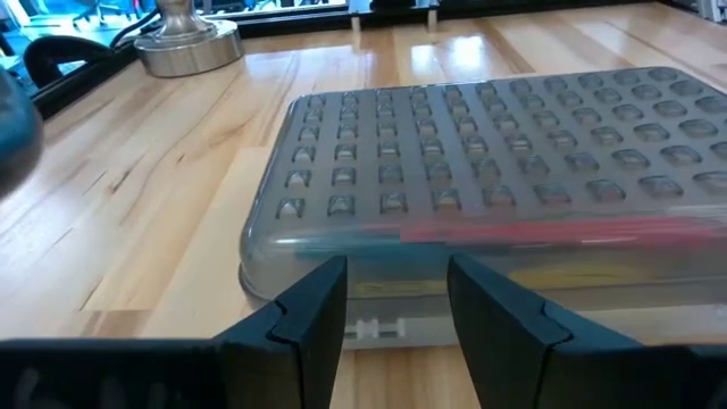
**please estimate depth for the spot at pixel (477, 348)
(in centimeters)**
8 cm, roughly.

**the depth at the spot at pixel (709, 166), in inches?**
Roughly 5 in from the viewpoint.

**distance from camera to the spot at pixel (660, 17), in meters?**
I'd estimate 0.45 m.

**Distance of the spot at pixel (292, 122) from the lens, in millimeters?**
Roughly 172 mm from the viewpoint.

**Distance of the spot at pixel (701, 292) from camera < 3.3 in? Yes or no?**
no

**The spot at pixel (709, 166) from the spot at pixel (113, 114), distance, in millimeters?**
Somewhere around 461 mm.

